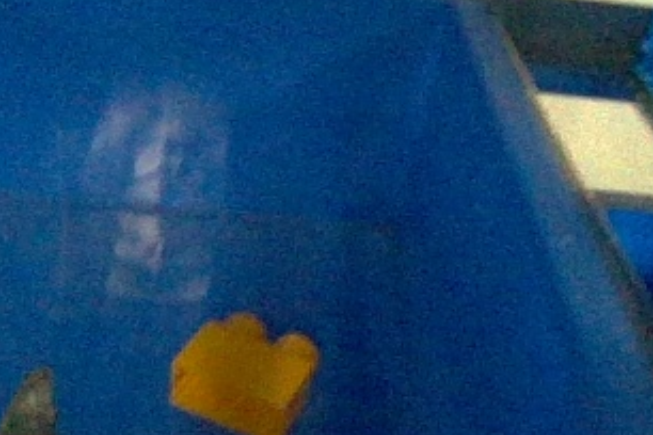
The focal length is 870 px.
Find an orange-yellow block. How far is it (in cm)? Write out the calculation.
Position in the image: (240, 380)
Edges: (184, 347), (306, 400)
Size in the image = √((306 - 184)² + (400 - 347)²) = 133 px
Real size ≈ 6.7 cm
Distance from the camera = focal length · real size / size in the image = 870 · 6.7 / 133 = 43.8 cm
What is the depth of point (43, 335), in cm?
48.5
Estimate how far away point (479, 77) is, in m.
0.43
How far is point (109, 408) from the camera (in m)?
0.45
